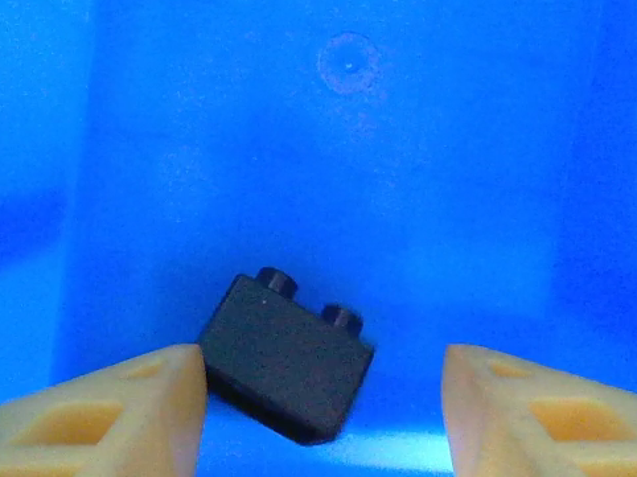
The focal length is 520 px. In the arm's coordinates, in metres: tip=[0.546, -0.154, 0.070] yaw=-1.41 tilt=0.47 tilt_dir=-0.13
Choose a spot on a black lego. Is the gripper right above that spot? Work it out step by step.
Black lego: pixel (288, 354)
Going straight down, the gripper lands at: (314, 351)
Gap right in the picture ≈ -0.006 m
Gap up in the picture ≈ 0.000 m
Picture right, in the arm's axes = (cos(yaw), sin(yaw)) = (cos(-1.41), sin(-1.41)) = (0.160, -0.987)
Picture up, in the arm's axes = (-sin(yaw), cos(yaw)) = (0.987, 0.160)
Move = gap right × picture right + gap up × picture up = -0.006 × (0.160, -0.987) + 0.000 × (0.987, 0.160) = (-0.001, 0.006) m
Target = tip + move = (0.546, -0.154) + (-0.001, 0.006) = (0.545, -0.148) m
Distance to move = √((-0.001)² + 0.006²) = 0.006 m
Lined up (within 0.02 m)? 0.006 < 0.02, so yes
